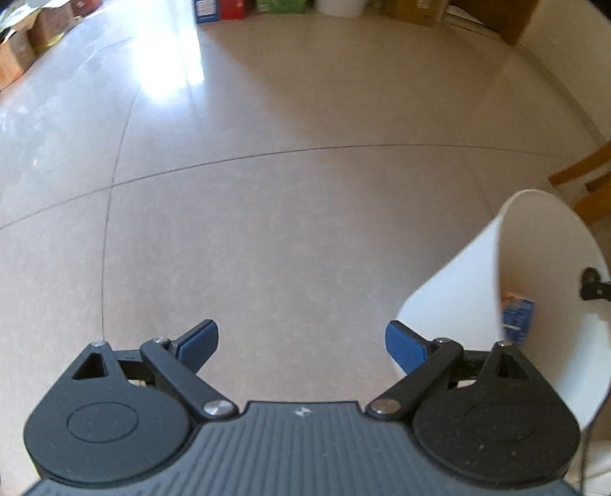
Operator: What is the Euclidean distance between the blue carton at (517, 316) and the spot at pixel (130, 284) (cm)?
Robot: ~57.9 cm.
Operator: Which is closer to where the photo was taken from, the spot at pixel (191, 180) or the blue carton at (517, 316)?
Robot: The blue carton at (517, 316).
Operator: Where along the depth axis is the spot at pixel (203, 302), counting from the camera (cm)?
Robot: ~44.1 cm.
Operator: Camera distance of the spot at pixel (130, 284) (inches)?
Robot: ~17.3 in.
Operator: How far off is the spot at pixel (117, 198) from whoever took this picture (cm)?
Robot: ~49.2 cm.
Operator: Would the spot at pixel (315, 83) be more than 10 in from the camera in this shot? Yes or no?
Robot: Yes.
